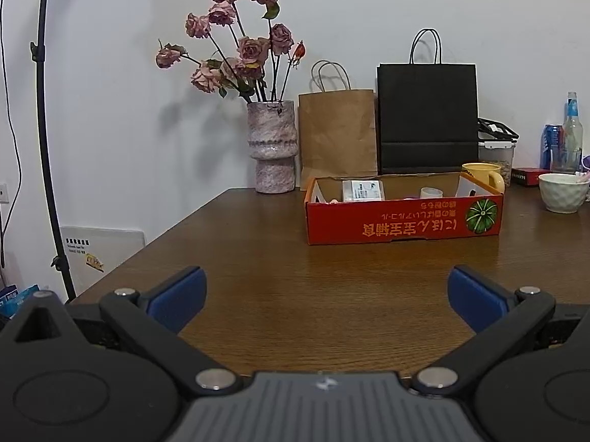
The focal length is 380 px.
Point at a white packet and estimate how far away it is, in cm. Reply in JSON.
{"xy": [363, 190], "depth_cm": 77.4}
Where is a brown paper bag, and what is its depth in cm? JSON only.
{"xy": [338, 134], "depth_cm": 100.4}
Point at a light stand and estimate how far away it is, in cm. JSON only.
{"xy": [41, 90], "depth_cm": 77.0}
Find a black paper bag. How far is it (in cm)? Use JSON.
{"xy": [427, 116], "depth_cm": 93.2}
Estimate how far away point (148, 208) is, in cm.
116.7
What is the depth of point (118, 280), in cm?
47.0
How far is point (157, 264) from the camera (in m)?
0.531
